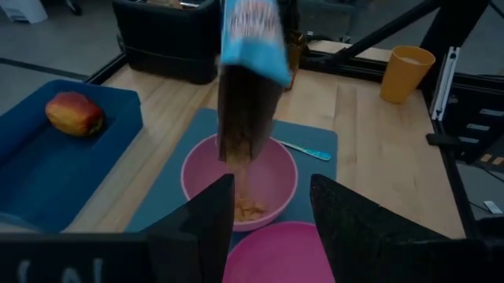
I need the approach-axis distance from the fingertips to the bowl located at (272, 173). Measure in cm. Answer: 24.9 cm
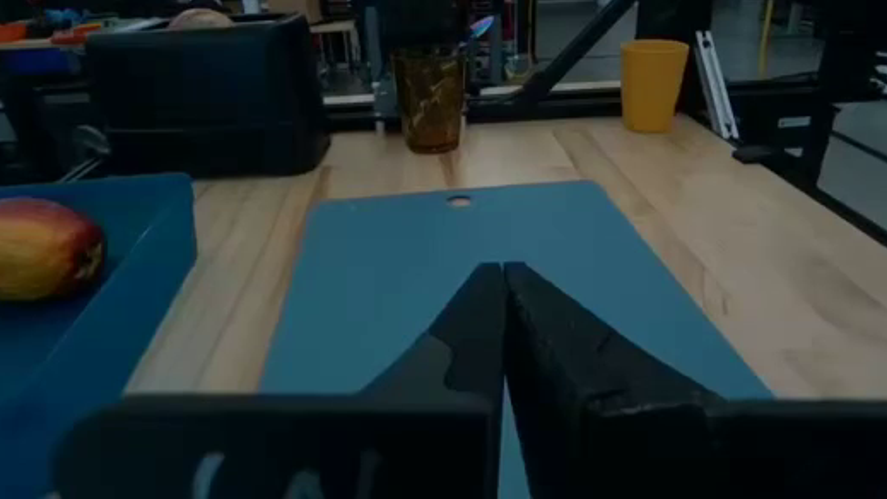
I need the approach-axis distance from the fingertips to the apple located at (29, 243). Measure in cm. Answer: 25.2 cm
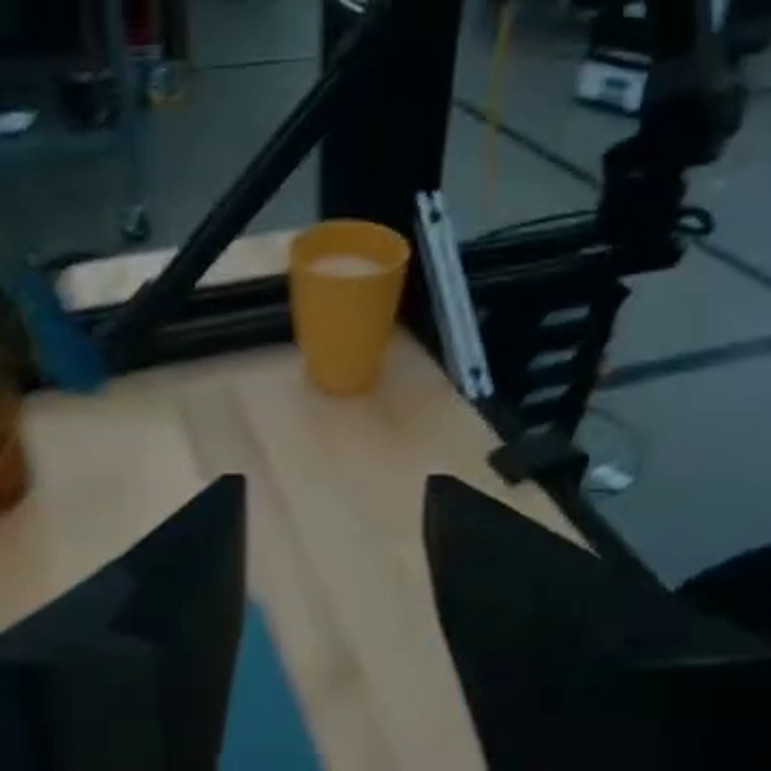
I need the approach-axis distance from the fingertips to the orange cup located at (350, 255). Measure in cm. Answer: 39.0 cm
